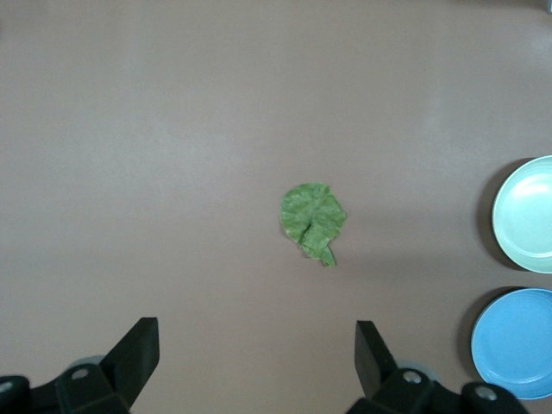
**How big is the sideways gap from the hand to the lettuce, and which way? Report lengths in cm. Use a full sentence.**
The lateral shift required before the jaws line up with the lettuce is 6.8 cm to the right.

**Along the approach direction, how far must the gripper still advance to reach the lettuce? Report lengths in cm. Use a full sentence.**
The along-axis distance from the fingertips to the lettuce works out to 41.2 cm.

